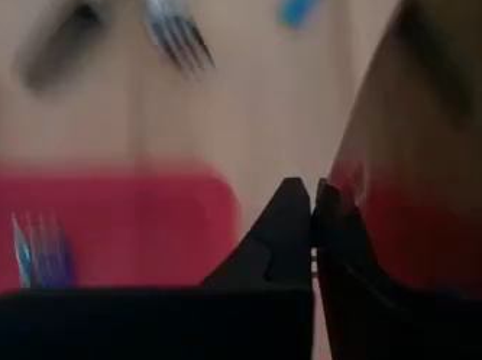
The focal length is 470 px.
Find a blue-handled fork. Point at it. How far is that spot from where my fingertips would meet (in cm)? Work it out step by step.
Where the fingertips would meet: pixel (320, 206), depth ≈ 11.0 cm
Blue-handled fork: pixel (39, 250), depth ≈ 25.1 cm
Ahead = object depth - fingertip depth = 25.1 - 11.0 = 14.1 cm
Right of the fingertips ≈ -13.8 cm
Down from the fingertips ≈ 4.9 cm
Distance = √(ahead² + right² + down²) = √(14.1² + (-13.8)² + 4.9²) = 20.3 cm
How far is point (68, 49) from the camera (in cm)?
27.3
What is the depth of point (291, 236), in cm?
7.5
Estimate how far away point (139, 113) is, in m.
0.275
